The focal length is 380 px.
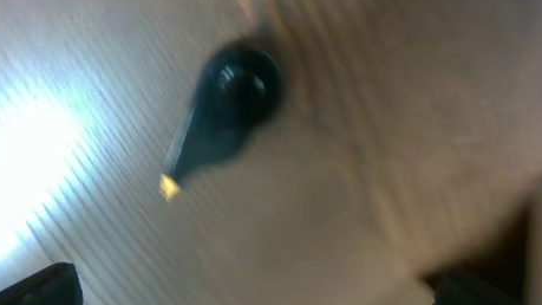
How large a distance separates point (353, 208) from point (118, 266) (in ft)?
0.51

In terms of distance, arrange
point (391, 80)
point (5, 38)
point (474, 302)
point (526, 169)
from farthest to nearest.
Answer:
point (526, 169) > point (391, 80) > point (5, 38) > point (474, 302)

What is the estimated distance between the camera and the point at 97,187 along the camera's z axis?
216mm

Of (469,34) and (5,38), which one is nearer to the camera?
(5,38)

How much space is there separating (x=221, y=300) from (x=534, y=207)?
252 mm

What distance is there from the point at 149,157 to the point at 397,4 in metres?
0.18

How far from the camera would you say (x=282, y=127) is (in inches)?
9.34

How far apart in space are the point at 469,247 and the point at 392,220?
77 millimetres

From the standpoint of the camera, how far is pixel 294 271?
0.26m

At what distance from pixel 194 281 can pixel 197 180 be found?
0.226ft

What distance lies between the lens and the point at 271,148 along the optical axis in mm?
239

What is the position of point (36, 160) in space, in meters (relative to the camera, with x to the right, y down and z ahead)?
(-0.129, 0.004, 0.204)

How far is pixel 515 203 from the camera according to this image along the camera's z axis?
0.30 metres

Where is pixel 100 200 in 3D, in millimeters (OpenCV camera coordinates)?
(-99, 28, 218)

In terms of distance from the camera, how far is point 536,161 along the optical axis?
0.30m

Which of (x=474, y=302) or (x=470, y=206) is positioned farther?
(x=470, y=206)

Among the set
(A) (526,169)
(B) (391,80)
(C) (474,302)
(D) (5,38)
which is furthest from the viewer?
(A) (526,169)

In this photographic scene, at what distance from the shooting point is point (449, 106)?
267 millimetres

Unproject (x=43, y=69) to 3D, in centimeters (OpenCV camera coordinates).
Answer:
(-11.9, -4.4, 19.4)

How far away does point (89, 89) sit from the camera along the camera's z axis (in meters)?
0.20

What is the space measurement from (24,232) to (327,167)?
18.5 centimetres

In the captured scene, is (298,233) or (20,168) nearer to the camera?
(20,168)

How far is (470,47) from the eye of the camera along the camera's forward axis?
0.856 ft
